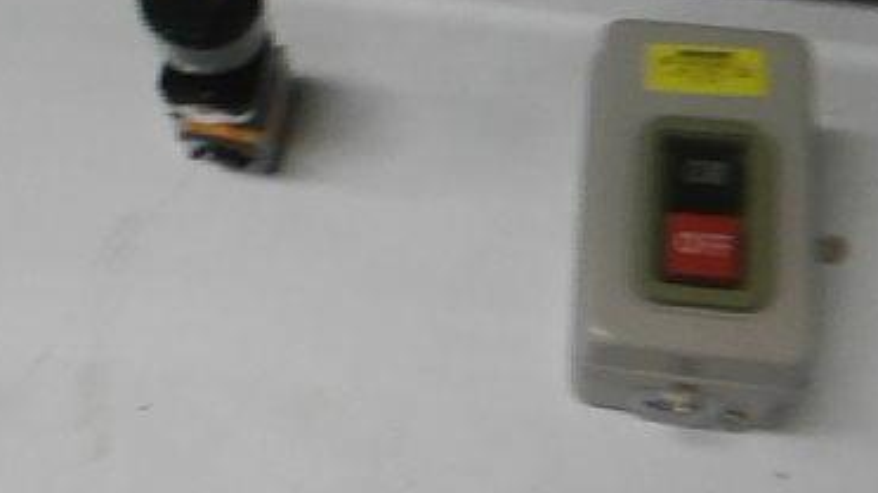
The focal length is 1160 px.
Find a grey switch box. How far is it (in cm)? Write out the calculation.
Position in the image: (697, 237)
Endpoints: (690, 426), (711, 28)
Span in the image = √((711 − 690)² + (426 − 28)²) = 399 px
Actual span ≈ 10.9 cm
Distance = focal length × actual span ÷ span in the image = 1160 × 10.9 ÷ 399 = 31.7 cm
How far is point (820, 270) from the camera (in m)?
0.350
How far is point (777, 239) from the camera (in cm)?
29.8
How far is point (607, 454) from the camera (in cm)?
33.3
